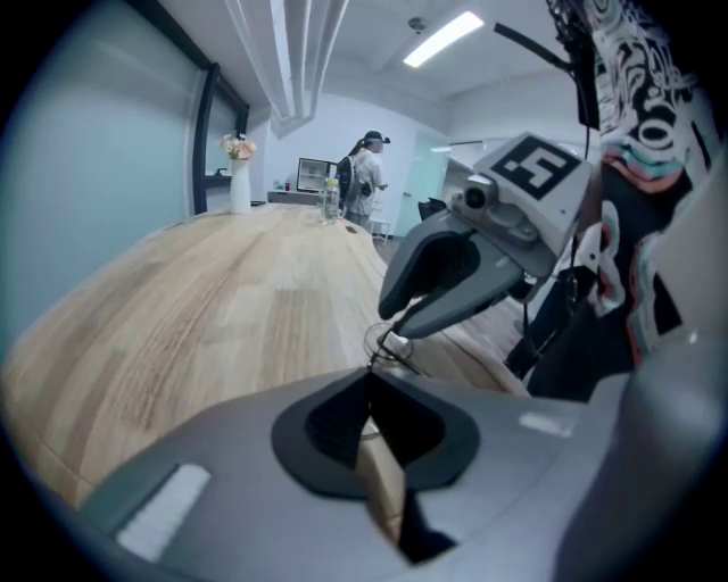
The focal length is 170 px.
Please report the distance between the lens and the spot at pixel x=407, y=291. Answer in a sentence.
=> It's roughly 5.8 inches from the lens.
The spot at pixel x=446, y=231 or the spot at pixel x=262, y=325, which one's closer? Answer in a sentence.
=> It looks like the spot at pixel x=446, y=231 is nearer.
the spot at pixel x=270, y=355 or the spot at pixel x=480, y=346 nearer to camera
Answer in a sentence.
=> The closer one is the spot at pixel x=270, y=355.
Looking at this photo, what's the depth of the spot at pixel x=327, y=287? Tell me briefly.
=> Roughly 10.2 inches.
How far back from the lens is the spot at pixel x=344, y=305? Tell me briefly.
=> Maybe 8.9 inches.
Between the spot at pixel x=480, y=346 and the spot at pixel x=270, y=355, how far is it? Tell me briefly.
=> approx 9.9 inches
